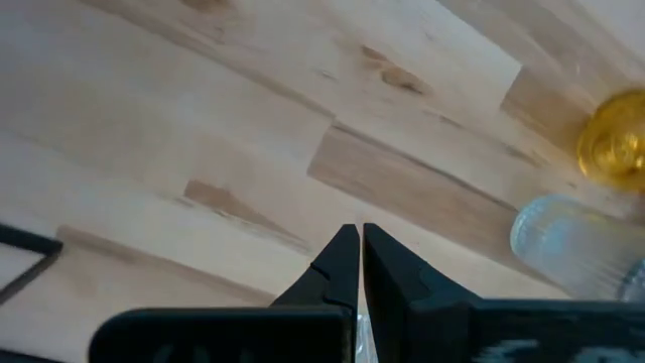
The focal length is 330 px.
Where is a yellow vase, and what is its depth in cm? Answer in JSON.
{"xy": [612, 137], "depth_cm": 22.9}
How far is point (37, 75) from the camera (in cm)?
17.1
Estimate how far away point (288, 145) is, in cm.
20.7
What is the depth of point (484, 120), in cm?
22.9
